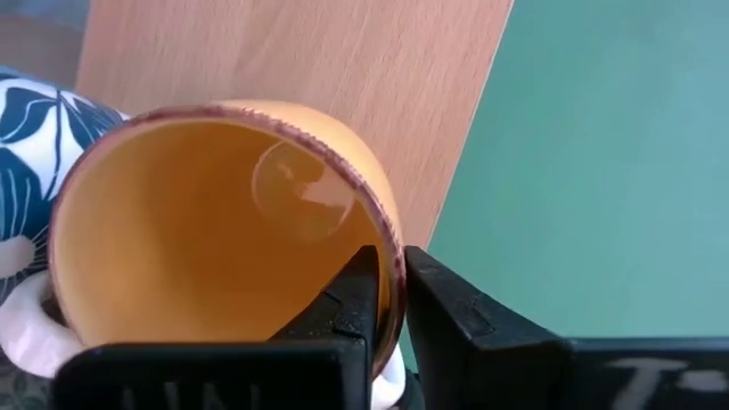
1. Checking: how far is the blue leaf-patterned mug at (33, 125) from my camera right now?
Approximately 0.098 metres.
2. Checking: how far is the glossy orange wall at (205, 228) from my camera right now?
Approximately 0.141 metres.
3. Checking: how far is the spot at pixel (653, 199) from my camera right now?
Approximately 0.330 metres.
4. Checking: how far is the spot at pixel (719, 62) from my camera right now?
Approximately 0.313 metres.
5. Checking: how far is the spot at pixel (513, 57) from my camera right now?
Approximately 0.321 metres.
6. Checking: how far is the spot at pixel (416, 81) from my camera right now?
Approximately 0.187 metres.
